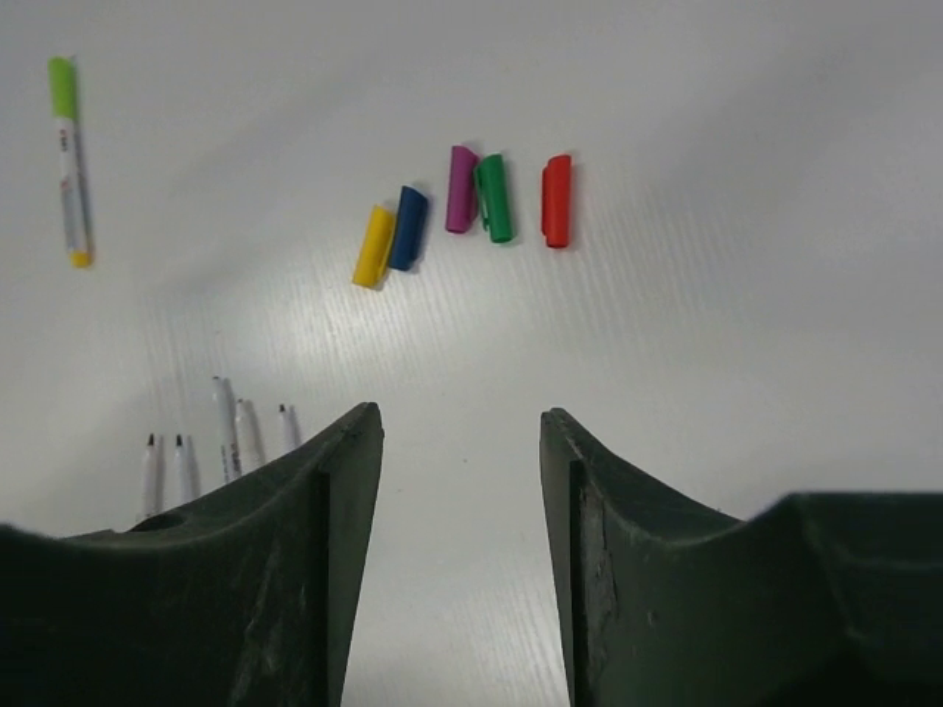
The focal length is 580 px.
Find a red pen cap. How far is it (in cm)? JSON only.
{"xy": [557, 173], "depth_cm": 26.6}
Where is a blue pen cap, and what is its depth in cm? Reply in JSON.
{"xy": [414, 205], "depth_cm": 28.8}
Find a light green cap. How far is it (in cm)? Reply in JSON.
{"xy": [61, 67], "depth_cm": 37.6}
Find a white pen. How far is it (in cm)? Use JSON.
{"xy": [221, 391], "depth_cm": 32.4}
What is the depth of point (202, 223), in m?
0.338
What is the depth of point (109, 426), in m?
0.349
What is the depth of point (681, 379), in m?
0.252
